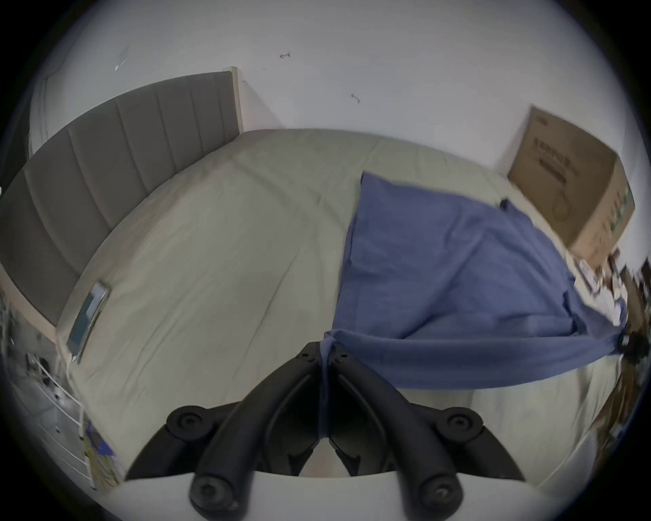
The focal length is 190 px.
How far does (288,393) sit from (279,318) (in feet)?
0.443

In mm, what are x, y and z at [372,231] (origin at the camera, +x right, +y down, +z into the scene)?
(69, -44, 278)

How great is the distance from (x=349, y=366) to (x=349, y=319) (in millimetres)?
112

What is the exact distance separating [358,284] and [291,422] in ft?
0.562

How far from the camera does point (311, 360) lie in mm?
85

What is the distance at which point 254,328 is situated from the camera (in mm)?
183

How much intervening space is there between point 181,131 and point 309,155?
489 millimetres

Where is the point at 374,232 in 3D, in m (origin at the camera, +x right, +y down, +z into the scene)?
(0.071, -0.042, 0.276)

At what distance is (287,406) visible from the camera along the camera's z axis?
5.7 centimetres

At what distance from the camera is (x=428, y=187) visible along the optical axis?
1.311 ft

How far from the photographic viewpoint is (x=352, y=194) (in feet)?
1.157

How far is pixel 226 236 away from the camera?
0.271 meters

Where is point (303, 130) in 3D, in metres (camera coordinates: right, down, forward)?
(-0.102, -0.597, 0.743)

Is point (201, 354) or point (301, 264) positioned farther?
point (301, 264)

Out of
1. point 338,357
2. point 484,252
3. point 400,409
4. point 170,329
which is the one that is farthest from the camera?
point 484,252

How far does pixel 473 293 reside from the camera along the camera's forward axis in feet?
0.653

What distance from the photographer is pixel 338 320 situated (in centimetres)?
19.1

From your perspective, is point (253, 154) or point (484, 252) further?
point (253, 154)

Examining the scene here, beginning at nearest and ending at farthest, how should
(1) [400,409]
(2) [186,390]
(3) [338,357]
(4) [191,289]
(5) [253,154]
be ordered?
1. (1) [400,409]
2. (3) [338,357]
3. (2) [186,390]
4. (4) [191,289]
5. (5) [253,154]

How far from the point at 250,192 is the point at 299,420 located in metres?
0.382

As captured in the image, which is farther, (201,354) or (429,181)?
(429,181)

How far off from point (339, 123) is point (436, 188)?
2.062 feet

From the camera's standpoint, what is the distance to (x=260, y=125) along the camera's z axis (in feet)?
2.658
